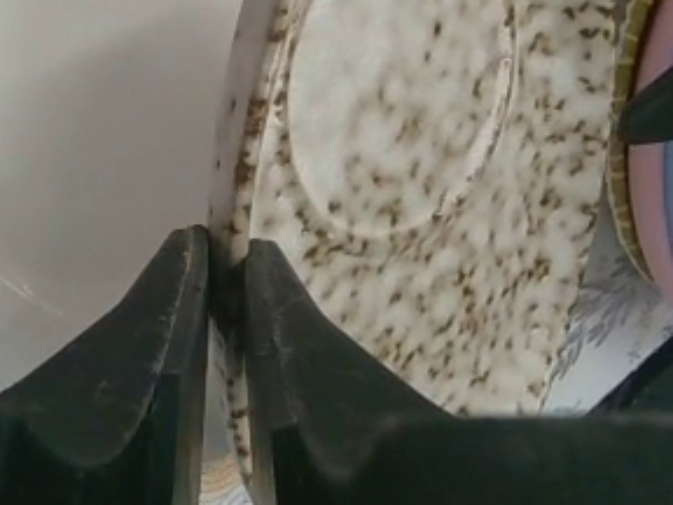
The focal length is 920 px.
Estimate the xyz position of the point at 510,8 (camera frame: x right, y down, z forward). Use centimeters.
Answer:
(3.5, -4.9, 18.4)

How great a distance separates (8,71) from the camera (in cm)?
21.3

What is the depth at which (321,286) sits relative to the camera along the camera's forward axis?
171 mm

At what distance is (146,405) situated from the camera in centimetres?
8.0

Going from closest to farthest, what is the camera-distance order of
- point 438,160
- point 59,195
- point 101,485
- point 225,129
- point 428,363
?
point 101,485 → point 225,129 → point 438,160 → point 428,363 → point 59,195

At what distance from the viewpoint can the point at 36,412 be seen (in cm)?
7.7

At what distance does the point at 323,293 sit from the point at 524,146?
0.204ft

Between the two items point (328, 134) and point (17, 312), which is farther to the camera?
point (17, 312)

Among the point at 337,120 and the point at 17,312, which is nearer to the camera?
the point at 337,120

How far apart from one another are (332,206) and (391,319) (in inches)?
1.35

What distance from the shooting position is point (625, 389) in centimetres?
44.9

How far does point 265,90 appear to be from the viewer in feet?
0.430

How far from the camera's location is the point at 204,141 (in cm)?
25.6

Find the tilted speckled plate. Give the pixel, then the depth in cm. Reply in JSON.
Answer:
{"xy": [417, 66], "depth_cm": 17.0}

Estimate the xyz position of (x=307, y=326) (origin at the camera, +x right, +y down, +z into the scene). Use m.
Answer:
(-0.003, 0.008, 0.103)

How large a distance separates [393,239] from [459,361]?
0.144ft

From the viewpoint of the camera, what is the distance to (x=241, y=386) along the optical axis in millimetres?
150
